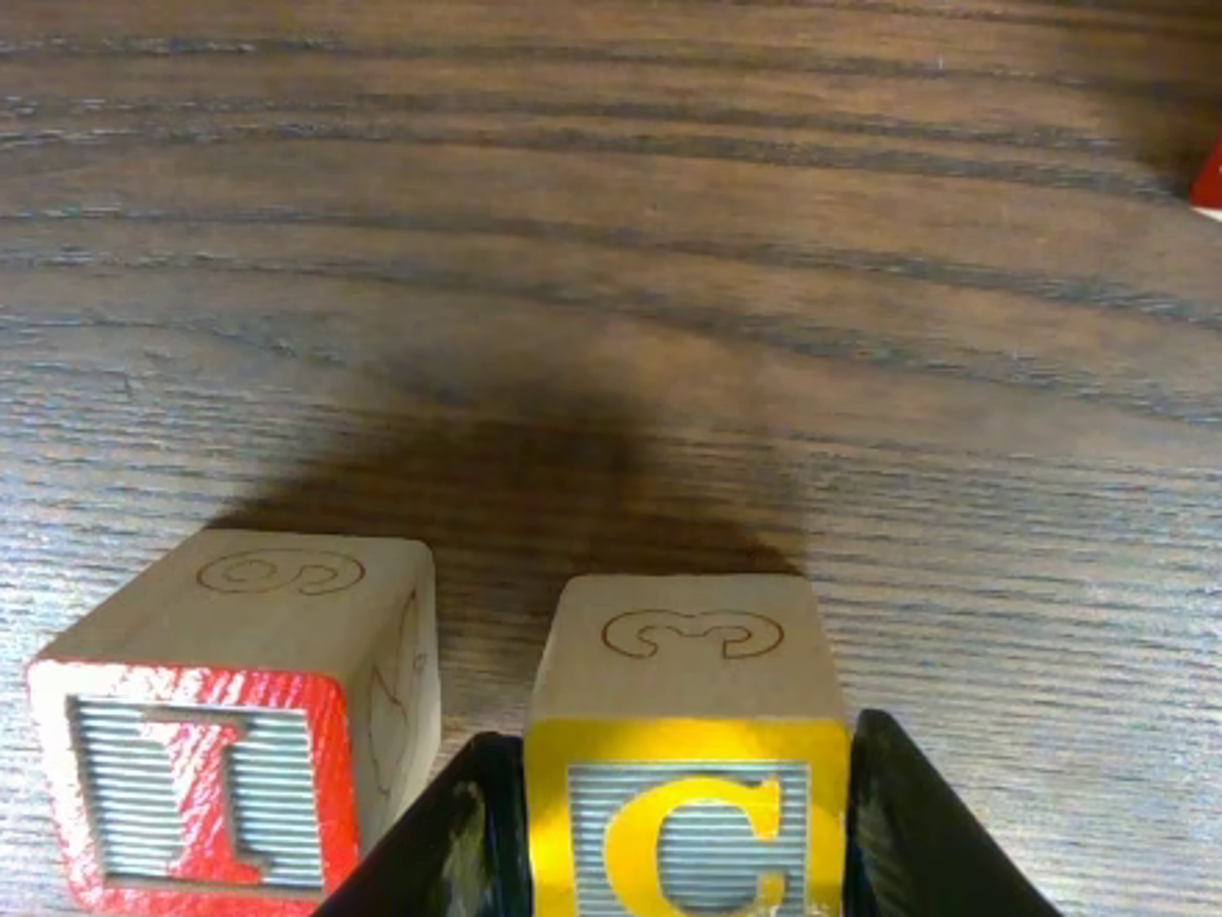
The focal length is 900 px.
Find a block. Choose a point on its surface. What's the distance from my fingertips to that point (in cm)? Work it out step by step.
Where the fingertips would meet: at (648, 779), depth: about 9.5 cm
Block: at (691, 710), depth: about 8.3 cm
Ahead = object depth - fingertip depth = 8.3 - 9.5 = -1.2 cm
Right of the fingertips: about 0.4 cm
Down from the fingertips: about -1.1 cm
Straight-line distance = sqrt(ahead^2 + right^2 + down^2) = sqrt((-1.2)^2 + 0.4^2 + (-1.1)^2) = 1.7 cm
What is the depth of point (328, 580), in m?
0.098
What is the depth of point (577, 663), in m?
0.091
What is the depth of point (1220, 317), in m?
0.096
